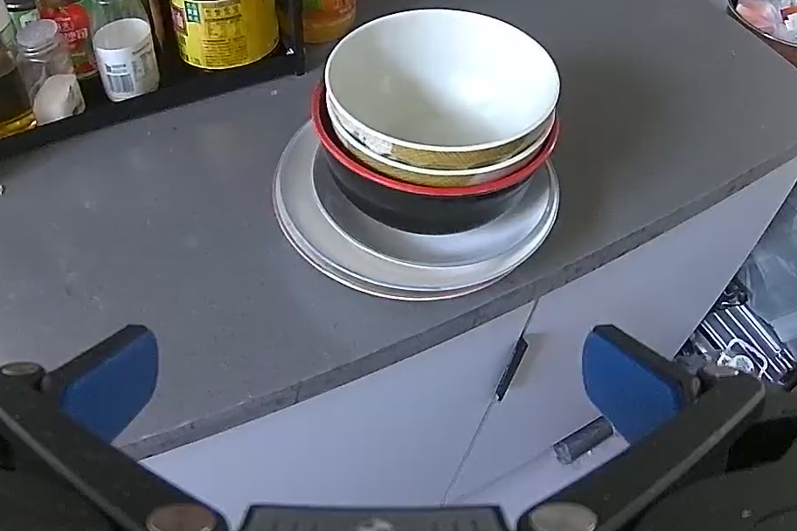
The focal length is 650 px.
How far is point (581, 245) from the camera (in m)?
0.49
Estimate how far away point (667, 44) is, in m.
0.71
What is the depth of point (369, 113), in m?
0.46
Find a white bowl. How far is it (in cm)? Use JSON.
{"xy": [425, 87], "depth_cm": 48.9}
